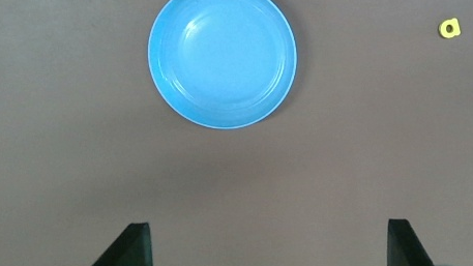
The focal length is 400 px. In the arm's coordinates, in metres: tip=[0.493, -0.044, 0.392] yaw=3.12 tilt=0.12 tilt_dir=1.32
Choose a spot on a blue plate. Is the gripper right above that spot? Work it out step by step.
Blue plate: pixel (223, 54)
Going straight down, the gripper lands at: (297, 66)
Gap right in the picture ~ -0.100 m
Gap up in the picture ~ 0.019 m
Picture right, in the arm's axes = (cos(yaw), sin(yaw)) = (cos(3.12), sin(3.12)) = (-1.000, 0.022)
Picture up, in the arm's axes = (-sin(yaw), cos(yaw)) = (-0.022, -1.000)
Move = gap right * picture right + gap up * picture up = -0.100 * (-1.000, 0.022) + 0.019 * (-0.022, -1.000) = (0.100, -0.021) m
New position = tip + move = (0.493, -0.044) + (0.100, -0.021) = (0.593, -0.065) m
Length of the move = sqrt(0.100**2 + (-0.021)**2) = 0.102 m
Lined up (within 0.02 m)? 0.102 >= 0.02, so no
